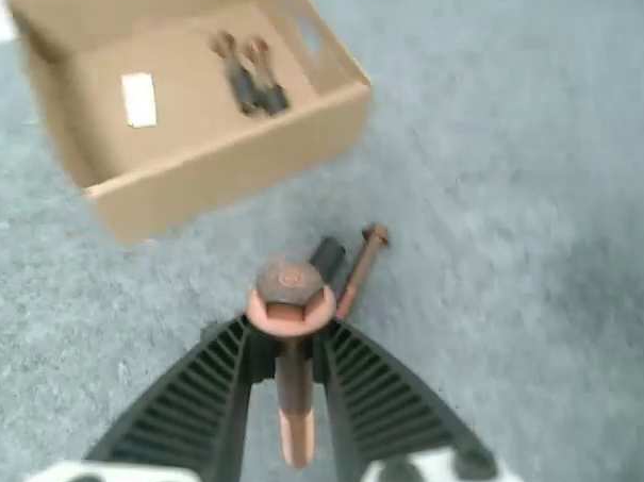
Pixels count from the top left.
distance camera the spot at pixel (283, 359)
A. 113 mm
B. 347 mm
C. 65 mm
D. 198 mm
A. 113 mm
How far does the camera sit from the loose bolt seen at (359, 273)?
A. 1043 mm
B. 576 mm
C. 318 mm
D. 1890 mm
C. 318 mm
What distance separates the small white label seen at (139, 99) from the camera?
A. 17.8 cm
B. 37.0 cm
B. 37.0 cm
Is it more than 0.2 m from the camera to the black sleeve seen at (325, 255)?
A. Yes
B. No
A. Yes
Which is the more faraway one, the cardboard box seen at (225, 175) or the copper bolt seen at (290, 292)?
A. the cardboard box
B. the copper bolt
A. the cardboard box
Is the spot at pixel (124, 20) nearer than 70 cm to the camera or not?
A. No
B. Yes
B. Yes
